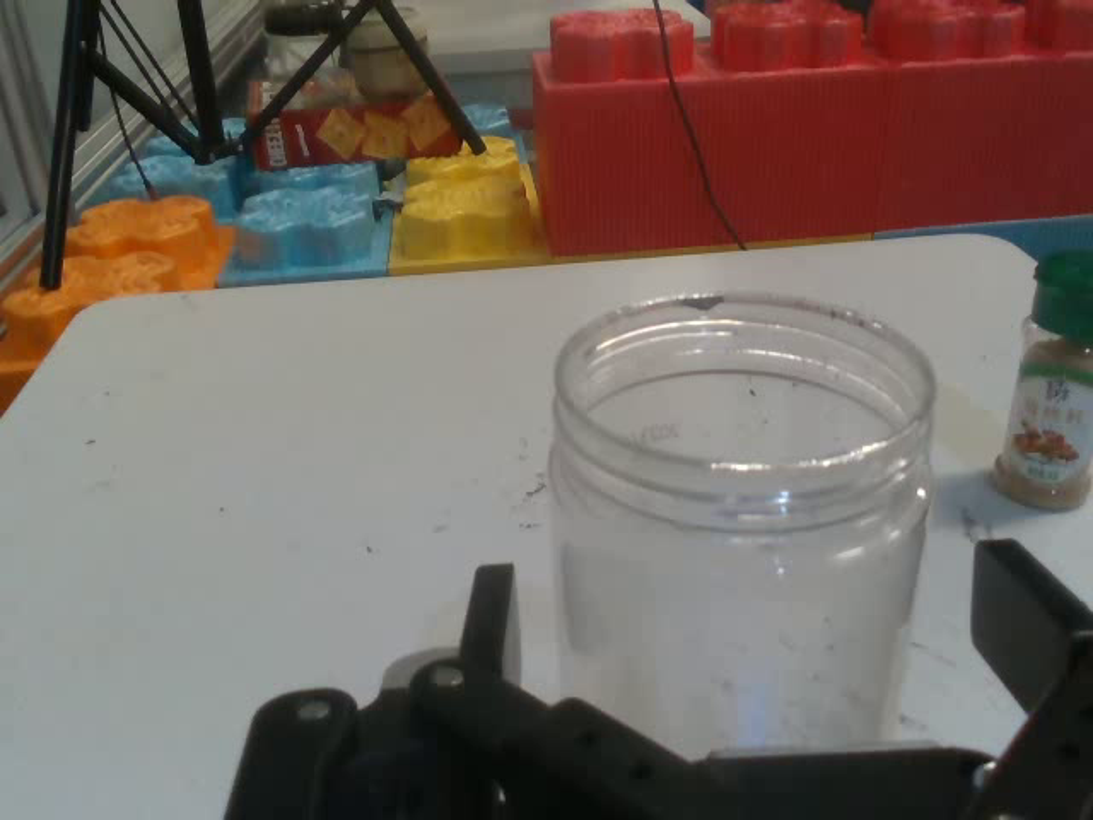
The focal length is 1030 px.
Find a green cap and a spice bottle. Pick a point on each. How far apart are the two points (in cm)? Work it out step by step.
Green cap: at (1064, 274), depth ≈ 38.3 cm
Spice bottle: at (1042, 468), depth ≈ 41.3 cm
Offset across the image ≈ 7.4 cm
Depth offset = 41.3 - 38.3 = 3.0 cm
Distance = √(offset across the image² + depth offset²) = √(7.4² + 3.0²) = 8.0 cm
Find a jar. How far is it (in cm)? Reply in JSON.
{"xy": [714, 496], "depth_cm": 14.7}
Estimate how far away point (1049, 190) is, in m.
0.940
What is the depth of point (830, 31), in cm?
86.5
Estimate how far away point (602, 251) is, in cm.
91.5
